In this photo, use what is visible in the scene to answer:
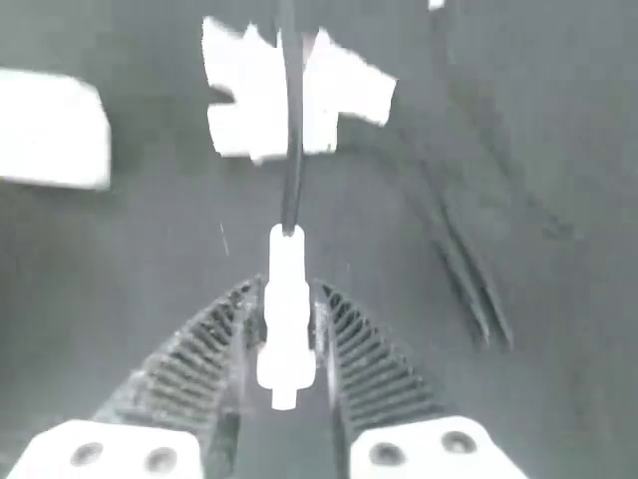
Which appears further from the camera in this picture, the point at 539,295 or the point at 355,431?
the point at 539,295

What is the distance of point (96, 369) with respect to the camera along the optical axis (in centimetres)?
21.1

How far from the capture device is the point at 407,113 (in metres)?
0.200

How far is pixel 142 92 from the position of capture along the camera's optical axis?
0.193m

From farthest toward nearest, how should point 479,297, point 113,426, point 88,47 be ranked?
point 479,297, point 88,47, point 113,426

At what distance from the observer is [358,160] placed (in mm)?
203

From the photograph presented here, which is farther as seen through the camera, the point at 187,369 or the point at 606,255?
the point at 606,255

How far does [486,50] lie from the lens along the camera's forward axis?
0.198 metres

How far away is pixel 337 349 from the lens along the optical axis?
10.1 centimetres

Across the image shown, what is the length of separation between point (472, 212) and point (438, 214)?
1.6cm

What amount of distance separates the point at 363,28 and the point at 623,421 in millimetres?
233

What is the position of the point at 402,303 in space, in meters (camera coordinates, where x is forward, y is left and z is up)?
(0.214, -0.042, -0.033)

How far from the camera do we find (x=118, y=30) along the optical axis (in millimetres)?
189

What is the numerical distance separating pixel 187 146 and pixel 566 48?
0.172 meters

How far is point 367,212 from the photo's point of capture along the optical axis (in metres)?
0.207

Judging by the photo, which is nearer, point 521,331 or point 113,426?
point 113,426

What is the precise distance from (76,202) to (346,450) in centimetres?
17.2

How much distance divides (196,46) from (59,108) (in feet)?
0.205

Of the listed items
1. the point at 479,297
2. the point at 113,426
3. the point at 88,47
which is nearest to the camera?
the point at 113,426

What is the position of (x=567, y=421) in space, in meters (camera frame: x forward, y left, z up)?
(0.229, -0.129, -0.095)

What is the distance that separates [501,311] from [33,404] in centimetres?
22.6

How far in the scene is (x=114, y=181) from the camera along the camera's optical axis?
0.199 metres

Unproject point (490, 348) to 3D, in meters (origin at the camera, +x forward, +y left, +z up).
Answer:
(0.221, -0.086, -0.056)
